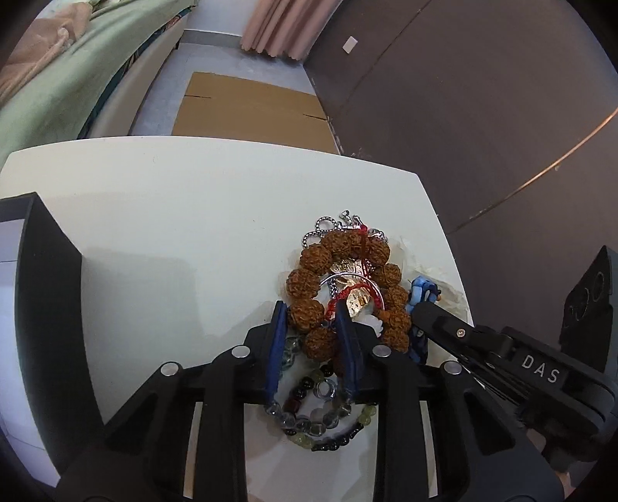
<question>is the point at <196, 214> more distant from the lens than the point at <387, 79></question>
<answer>no</answer>
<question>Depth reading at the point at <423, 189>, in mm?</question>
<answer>approx. 260 millimetres</answer>
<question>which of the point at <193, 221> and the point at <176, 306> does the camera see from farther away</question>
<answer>the point at <193, 221></answer>
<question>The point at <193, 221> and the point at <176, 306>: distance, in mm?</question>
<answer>approx. 50 millimetres</answer>
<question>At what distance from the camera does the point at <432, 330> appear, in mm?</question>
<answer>approx. 126 millimetres</answer>
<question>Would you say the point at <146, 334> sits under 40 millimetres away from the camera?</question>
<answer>no</answer>
